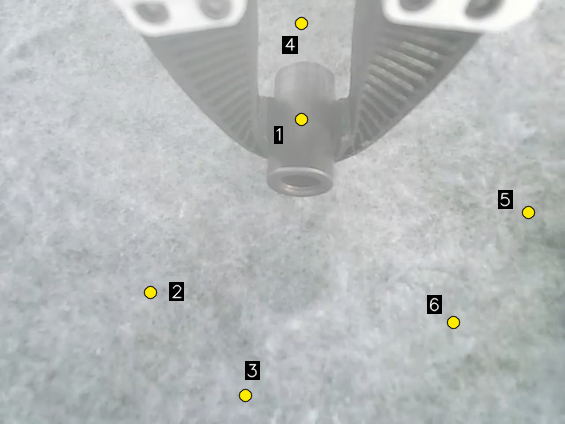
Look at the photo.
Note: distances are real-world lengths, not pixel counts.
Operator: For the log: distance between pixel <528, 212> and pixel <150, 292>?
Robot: 11.8 centimetres
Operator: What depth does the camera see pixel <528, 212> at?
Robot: 12.4 centimetres
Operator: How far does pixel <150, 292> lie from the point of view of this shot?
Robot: 11.8 centimetres
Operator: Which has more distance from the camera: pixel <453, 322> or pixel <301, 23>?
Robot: pixel <301, 23>
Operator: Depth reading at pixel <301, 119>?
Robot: 11.0 centimetres
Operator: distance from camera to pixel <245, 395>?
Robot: 11.0 centimetres
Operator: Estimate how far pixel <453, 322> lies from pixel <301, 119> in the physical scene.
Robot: 7.4 centimetres
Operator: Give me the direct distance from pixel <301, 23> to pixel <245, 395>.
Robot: 12.5 centimetres
